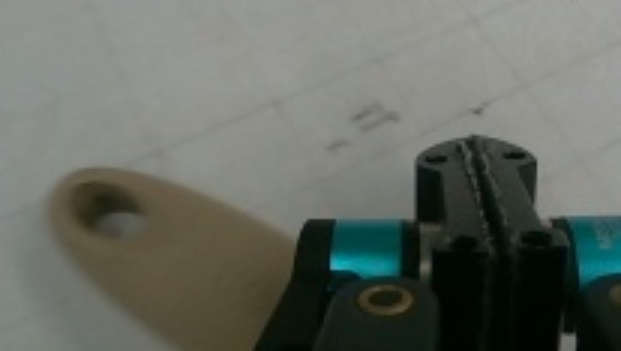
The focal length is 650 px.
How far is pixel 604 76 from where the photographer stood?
0.13m

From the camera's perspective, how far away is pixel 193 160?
0.411 ft

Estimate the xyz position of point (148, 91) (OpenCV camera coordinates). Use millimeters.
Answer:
(-31, -16, 132)

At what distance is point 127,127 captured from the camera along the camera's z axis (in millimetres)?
129

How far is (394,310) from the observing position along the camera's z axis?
66 millimetres

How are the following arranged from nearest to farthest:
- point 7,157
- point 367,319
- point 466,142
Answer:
point 367,319 → point 466,142 → point 7,157

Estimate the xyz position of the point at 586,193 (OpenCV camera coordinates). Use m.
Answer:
(0.053, 0.003, 0.119)

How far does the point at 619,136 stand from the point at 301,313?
8.3 centimetres

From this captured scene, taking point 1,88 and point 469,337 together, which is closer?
point 469,337

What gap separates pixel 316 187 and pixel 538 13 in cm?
6.4

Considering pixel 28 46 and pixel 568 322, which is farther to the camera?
pixel 28 46

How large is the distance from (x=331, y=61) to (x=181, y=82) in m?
0.03

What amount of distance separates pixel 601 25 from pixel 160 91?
0.09 metres

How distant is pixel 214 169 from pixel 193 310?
36mm

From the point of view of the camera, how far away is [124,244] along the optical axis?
103mm

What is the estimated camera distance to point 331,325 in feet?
0.21

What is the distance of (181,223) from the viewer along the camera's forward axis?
0.330 feet

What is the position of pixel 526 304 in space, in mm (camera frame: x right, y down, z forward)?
(24, 15, 71)

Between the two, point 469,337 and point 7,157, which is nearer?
point 469,337

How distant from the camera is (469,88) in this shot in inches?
5.12

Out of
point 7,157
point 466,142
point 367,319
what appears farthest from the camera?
point 7,157

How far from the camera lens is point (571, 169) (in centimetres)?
12.1

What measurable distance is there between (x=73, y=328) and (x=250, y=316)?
3.6 cm
